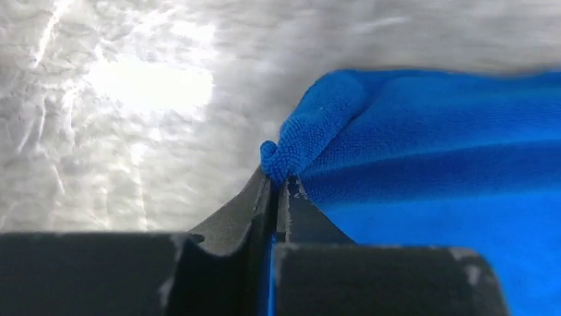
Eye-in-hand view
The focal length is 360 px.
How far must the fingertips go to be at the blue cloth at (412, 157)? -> approximately 9.6 cm
